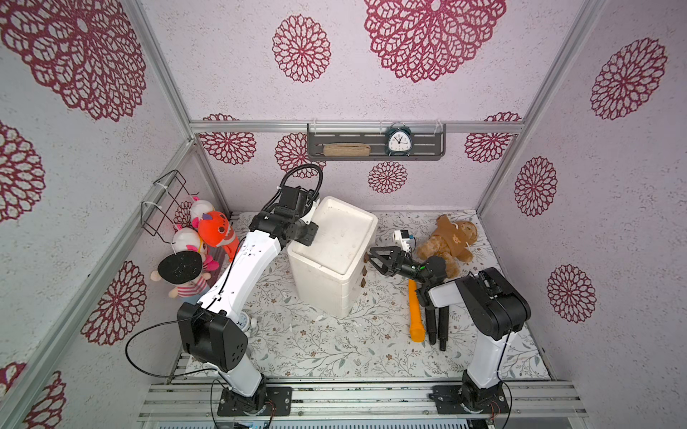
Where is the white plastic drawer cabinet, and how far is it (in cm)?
(329, 273), 73.4 cm
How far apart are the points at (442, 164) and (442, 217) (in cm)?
22.2
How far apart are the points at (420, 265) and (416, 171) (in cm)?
51.0
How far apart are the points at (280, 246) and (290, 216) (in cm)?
8.2
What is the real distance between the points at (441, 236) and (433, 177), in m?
0.282
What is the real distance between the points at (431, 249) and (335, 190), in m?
0.496
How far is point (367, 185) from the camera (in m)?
1.178
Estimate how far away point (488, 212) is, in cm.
123.6
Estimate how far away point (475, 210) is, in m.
1.277
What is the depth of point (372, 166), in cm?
111.0
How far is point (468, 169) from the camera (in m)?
1.118
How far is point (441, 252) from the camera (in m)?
1.018
